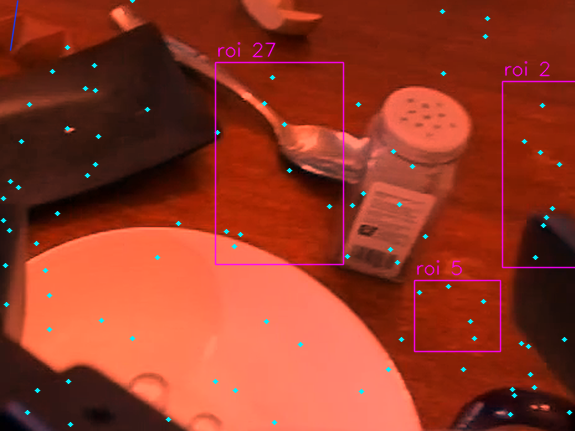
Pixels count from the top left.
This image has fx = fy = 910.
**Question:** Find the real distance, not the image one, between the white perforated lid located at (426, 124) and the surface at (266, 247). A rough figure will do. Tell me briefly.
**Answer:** My estimate is 12 centimeters.

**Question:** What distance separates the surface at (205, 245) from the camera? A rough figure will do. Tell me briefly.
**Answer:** I'd say 47 centimeters.

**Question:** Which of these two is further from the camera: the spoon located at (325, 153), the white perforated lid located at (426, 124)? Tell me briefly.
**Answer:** The more distant is the spoon.

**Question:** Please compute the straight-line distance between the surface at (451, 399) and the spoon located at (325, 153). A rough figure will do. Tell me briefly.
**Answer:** roughly 15 centimeters

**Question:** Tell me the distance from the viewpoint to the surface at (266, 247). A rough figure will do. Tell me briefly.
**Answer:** That's 52 centimeters.

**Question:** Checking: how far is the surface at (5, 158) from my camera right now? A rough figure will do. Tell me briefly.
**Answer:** I'd say 49 centimeters.

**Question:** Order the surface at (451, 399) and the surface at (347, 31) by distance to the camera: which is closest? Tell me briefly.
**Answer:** The surface at (451, 399) sits closer.

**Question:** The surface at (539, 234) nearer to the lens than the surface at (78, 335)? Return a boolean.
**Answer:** true

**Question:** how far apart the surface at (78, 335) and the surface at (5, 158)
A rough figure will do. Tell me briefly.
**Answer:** Close to 11 centimeters.

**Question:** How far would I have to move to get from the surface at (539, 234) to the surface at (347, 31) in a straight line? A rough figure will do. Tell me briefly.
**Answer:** approx 49 centimeters

